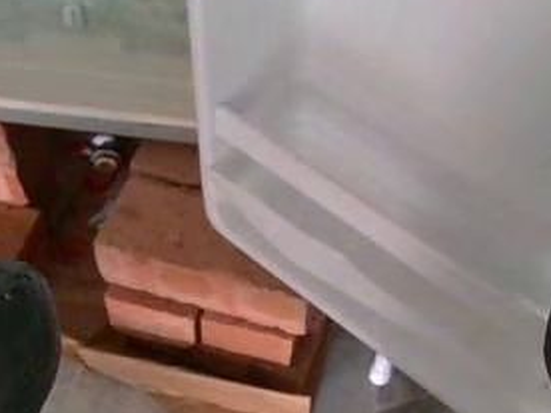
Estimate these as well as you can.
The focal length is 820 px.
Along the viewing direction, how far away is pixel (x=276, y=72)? Roughly 51.8 centimetres from the viewpoint.
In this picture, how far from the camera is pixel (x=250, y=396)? About 77.1 centimetres from the camera.
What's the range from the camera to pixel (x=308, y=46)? About 52.1 centimetres.
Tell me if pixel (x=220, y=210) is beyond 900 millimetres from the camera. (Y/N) N
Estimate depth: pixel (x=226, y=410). Around 78.7 centimetres.
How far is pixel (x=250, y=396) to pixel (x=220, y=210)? It comes to 26.0 centimetres.
